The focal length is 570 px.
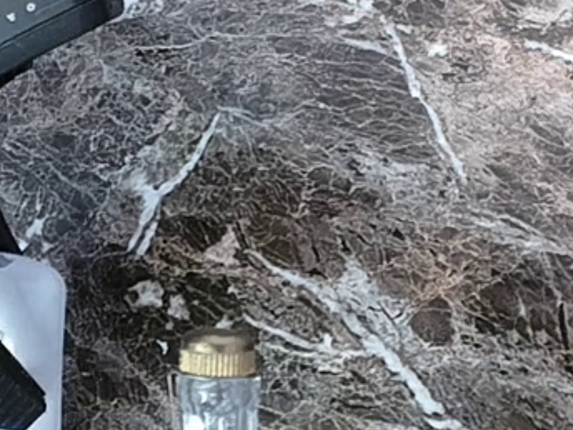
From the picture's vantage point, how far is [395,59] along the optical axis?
23.9cm

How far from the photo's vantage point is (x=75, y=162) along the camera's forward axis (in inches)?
9.84

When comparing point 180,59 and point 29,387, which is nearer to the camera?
point 29,387

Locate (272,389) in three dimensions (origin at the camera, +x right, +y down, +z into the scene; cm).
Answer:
(-0.4, 6.3, 20.0)

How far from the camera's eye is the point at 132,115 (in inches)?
9.97

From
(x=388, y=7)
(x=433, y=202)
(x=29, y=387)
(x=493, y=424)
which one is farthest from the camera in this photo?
(x=388, y=7)

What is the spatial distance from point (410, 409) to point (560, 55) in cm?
16.1

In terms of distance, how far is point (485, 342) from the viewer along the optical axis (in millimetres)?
193

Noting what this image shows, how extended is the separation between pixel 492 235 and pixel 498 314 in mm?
29

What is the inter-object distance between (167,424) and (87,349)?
47 millimetres

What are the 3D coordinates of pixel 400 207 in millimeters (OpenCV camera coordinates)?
(44, -3, 216)

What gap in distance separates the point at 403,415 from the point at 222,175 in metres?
0.12

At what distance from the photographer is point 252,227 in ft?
0.73

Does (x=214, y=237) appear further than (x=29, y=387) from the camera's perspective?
Yes

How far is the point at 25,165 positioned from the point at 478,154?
0.20 meters

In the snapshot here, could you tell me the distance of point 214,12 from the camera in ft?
0.87

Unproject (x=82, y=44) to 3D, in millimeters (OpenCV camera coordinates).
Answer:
(-105, -91, 276)

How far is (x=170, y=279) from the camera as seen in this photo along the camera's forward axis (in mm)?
221

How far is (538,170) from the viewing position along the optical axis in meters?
0.21

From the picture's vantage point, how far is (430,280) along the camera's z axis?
20.4 cm

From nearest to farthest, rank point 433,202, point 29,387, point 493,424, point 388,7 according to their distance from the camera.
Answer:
1. point 29,387
2. point 493,424
3. point 433,202
4. point 388,7

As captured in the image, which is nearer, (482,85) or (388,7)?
(482,85)

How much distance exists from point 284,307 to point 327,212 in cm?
4.0
